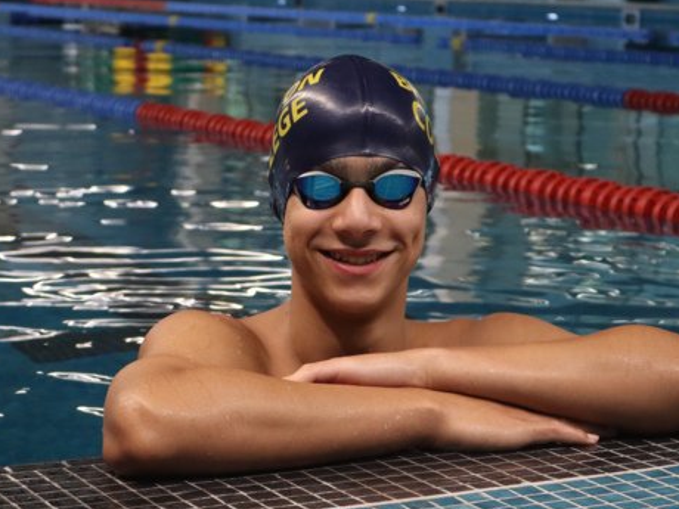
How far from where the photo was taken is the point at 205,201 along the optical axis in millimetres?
7909

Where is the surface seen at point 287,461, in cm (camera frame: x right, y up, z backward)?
(-8, -31, -283)

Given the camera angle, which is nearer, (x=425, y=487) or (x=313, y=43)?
(x=425, y=487)

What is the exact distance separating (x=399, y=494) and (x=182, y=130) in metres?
8.28

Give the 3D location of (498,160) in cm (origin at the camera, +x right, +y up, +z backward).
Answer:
(80, 48, -943)

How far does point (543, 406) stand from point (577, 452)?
0.09 m

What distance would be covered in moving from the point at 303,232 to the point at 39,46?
16125 millimetres

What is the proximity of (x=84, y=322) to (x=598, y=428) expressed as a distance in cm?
265

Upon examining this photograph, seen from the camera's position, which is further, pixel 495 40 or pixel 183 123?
pixel 495 40

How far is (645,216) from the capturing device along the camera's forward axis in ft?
24.9

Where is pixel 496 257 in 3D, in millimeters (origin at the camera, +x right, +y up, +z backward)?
(556, -10, -6579)

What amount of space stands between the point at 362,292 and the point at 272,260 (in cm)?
357

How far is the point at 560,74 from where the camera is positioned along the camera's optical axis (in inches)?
604

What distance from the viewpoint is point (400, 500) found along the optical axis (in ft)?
8.76

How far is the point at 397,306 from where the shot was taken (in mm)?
3083

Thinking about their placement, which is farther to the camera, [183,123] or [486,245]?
[183,123]

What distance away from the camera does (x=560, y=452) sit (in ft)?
9.79

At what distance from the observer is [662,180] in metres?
8.61

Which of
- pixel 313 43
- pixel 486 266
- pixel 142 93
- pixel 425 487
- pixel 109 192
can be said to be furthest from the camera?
pixel 313 43

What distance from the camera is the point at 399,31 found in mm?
21758

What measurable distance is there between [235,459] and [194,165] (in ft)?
21.2

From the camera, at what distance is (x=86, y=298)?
5778mm

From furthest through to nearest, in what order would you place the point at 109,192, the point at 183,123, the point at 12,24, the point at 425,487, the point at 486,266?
the point at 12,24
the point at 183,123
the point at 109,192
the point at 486,266
the point at 425,487
